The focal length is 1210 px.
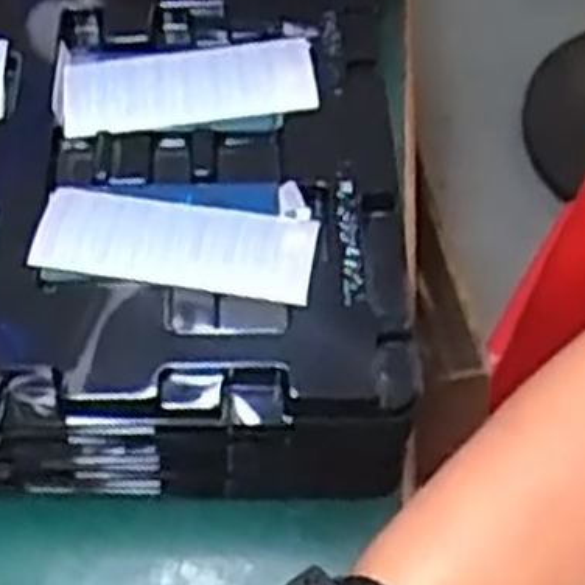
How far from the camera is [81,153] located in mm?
468

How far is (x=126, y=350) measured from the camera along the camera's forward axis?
40.6 cm

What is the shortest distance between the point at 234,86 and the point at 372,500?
0.170 m

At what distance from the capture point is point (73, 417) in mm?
403

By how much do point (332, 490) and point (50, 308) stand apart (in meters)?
0.121

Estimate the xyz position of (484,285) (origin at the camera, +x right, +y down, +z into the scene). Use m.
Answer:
(0.204, -0.009, 1.334)

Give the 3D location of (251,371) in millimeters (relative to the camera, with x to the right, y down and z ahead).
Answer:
(-14, 26, 408)

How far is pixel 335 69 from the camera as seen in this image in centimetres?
48.8

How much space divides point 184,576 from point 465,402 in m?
0.511

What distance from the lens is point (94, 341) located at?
0.404 meters

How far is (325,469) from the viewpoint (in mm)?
432

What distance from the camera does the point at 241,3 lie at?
57.1cm

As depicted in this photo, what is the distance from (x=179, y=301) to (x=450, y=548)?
0.430 feet

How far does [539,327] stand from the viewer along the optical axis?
90.4cm

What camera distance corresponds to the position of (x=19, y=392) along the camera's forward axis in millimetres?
402

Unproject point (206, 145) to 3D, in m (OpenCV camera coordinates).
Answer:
(-0.034, -0.058, 0.472)

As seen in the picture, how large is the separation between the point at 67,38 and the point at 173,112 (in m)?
0.058
